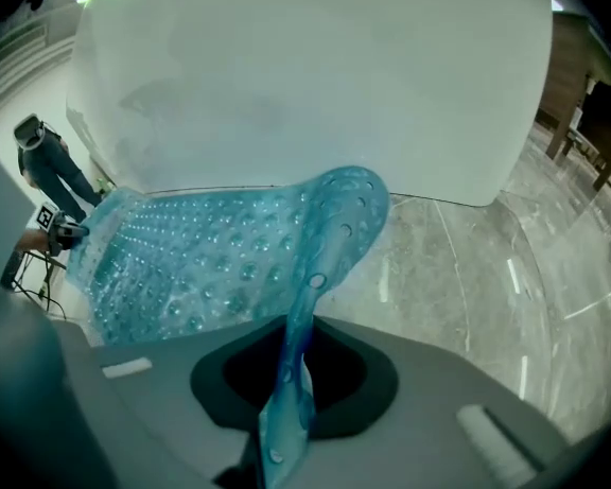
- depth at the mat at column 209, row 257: 25.5 centimeters
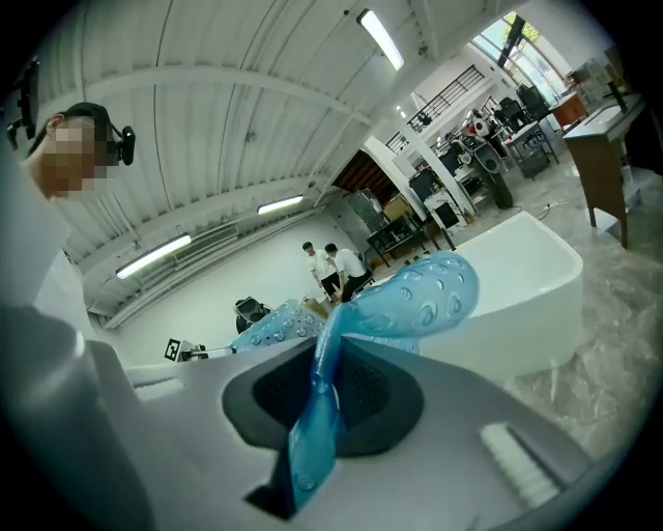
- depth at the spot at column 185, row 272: 300.5 centimeters
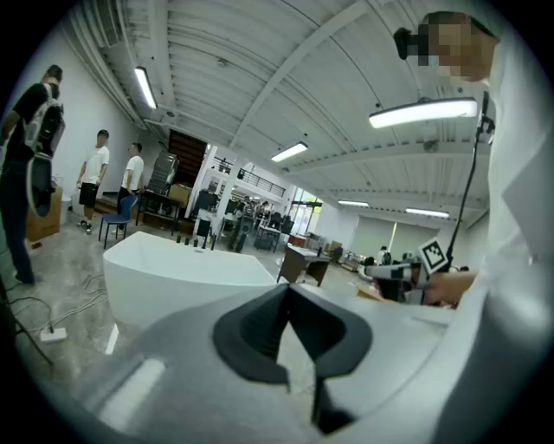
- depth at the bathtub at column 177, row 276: 97.5 centimeters
